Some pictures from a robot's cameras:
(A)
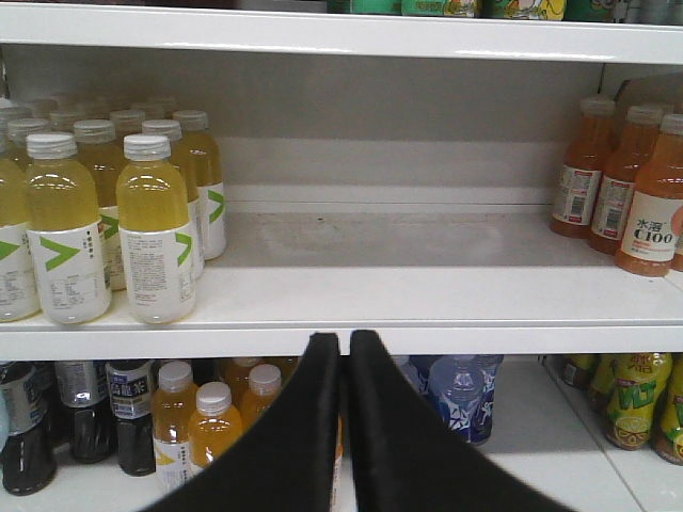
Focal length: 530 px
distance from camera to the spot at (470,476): 6.6 cm
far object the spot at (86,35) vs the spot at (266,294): the spot at (266,294)
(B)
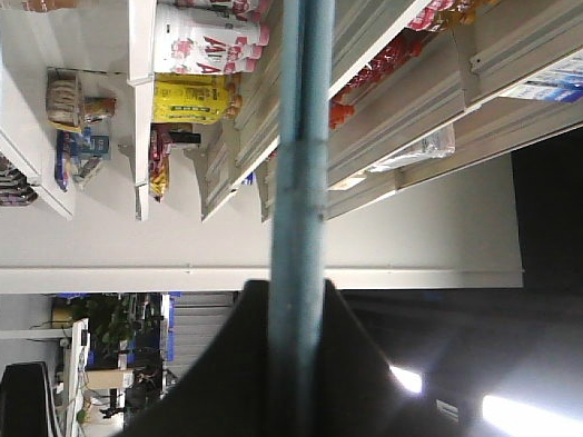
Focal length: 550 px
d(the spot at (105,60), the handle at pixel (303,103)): 161.2 cm
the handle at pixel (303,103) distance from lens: 9.1 cm
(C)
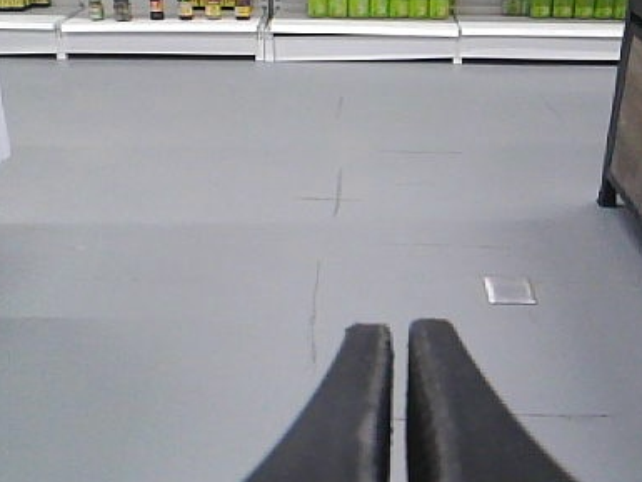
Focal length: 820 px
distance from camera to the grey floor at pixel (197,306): 197.7 cm
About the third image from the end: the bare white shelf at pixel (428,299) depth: 60.5 cm
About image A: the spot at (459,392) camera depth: 68.1 cm
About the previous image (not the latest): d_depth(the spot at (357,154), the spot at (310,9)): 147.2 cm
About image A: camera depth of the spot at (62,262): 49.3 cm
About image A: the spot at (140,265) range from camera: 50.2 cm
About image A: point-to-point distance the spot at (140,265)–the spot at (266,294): 15.0 cm
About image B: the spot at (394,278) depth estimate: 304.8 cm
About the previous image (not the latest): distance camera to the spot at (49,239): 259.9 cm
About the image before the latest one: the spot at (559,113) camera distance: 122.7 cm
